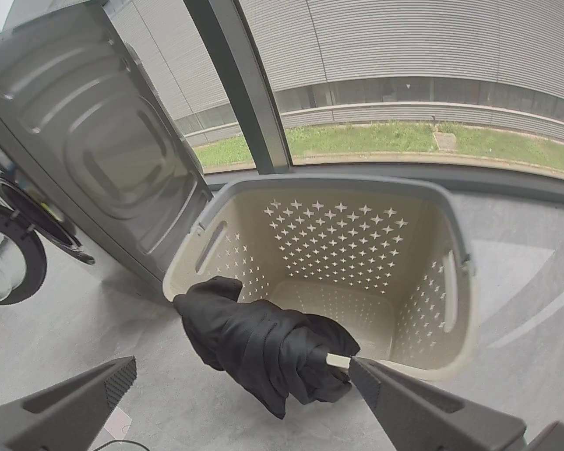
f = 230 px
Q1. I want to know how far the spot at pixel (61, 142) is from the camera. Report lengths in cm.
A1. About 28.8 centimetres.

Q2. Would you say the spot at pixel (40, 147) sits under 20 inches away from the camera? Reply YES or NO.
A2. YES

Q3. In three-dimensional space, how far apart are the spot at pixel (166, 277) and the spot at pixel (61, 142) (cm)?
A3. Approximately 33.5 centimetres.

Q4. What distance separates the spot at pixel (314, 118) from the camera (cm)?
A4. I'd say 76.1 centimetres.

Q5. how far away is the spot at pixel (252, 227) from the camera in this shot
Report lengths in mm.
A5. Approximately 475 millimetres.

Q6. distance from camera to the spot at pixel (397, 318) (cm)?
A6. Maybe 48.0 centimetres.

